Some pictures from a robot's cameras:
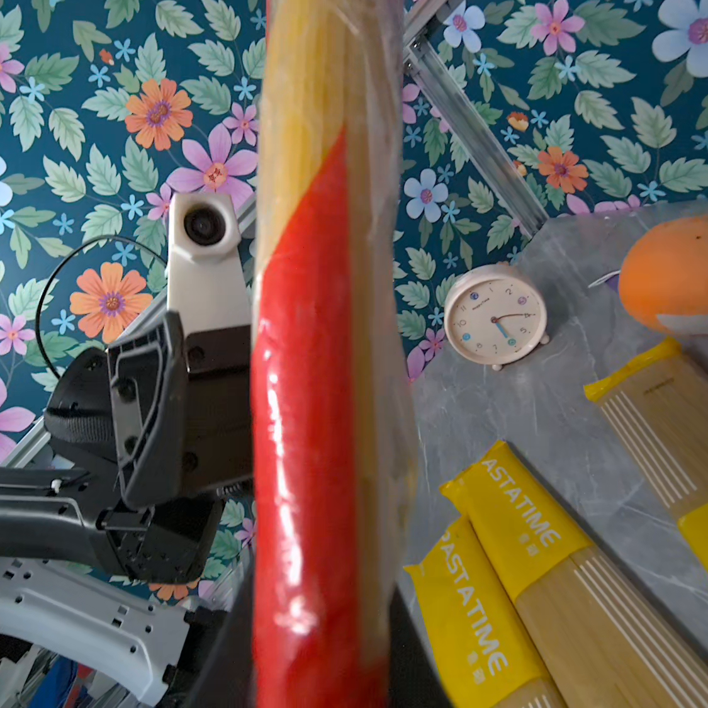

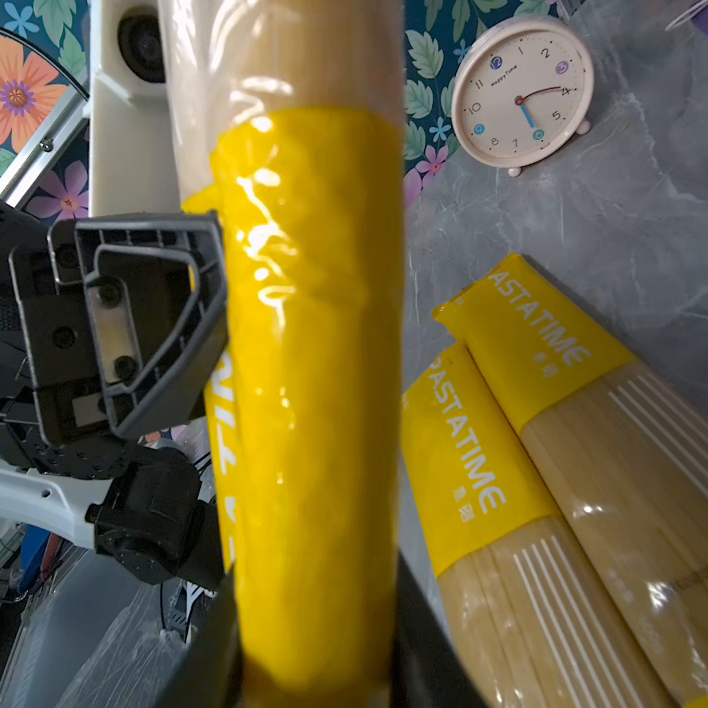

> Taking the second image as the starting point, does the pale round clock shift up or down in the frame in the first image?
down
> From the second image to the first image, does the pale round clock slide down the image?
yes
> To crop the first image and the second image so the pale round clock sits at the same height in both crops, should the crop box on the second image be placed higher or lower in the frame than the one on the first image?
higher
